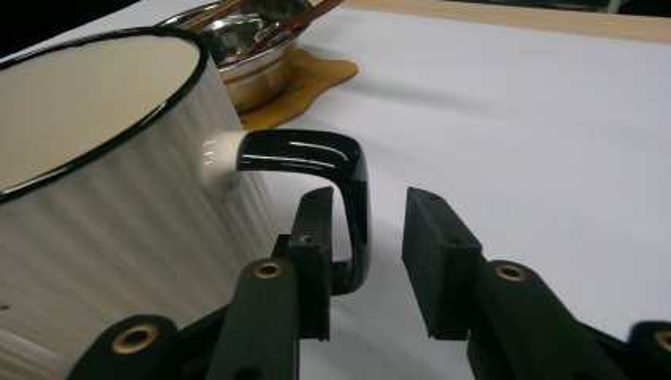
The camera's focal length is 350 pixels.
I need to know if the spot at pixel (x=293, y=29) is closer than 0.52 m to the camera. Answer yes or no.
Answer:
yes
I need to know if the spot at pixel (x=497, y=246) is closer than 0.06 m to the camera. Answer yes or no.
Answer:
no
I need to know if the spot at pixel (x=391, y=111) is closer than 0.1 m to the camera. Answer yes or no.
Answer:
no
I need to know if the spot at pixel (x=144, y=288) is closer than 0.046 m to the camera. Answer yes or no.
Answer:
no
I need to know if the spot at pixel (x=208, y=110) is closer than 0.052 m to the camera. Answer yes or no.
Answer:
no
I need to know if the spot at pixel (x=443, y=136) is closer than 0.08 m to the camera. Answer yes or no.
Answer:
no
